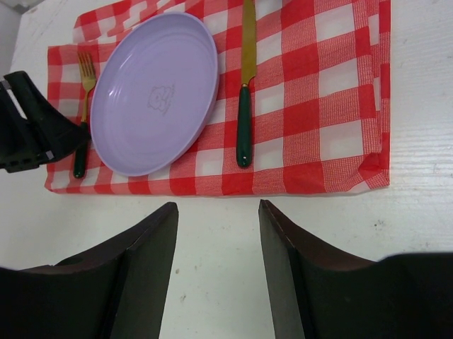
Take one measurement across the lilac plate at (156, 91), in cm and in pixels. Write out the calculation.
Actual size ≈ 19.4 cm
Edges: (117, 171), (194, 17)
Size in the image = sqrt((194 - 117)^2 + (171 - 17)^2) = 172 px
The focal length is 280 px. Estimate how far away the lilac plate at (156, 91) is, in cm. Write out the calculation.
Distance = focal length * actual size / size in the image = 280 * 19.4 / 172 = 31.6 cm
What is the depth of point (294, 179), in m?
0.227
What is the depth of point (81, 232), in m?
0.389
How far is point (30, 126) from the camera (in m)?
0.309
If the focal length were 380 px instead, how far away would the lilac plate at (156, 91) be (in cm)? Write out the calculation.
Distance = focal length * actual size / size in the image = 380 * 19.4 / 172 = 42.9 cm
